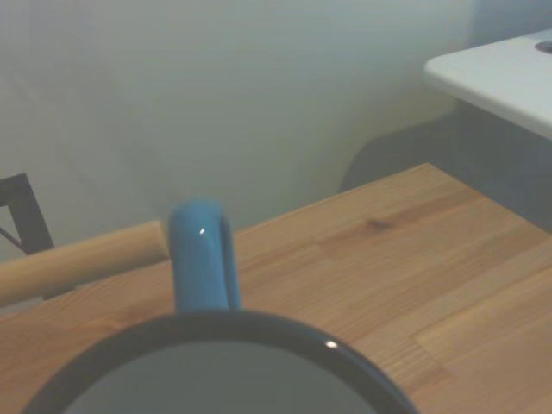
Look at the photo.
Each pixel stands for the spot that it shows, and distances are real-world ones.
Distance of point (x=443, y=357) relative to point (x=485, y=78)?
Approx. 494 mm.
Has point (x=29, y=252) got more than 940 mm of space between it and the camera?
No.
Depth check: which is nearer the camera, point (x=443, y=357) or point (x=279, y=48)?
Point (x=443, y=357).
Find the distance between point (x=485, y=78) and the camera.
Approx. 731 mm.
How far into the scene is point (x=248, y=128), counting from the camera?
Approx. 791 mm.
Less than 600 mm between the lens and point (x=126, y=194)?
No.
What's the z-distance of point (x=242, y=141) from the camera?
Approx. 796 mm.
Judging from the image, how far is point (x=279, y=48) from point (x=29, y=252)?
Approx. 436 mm.
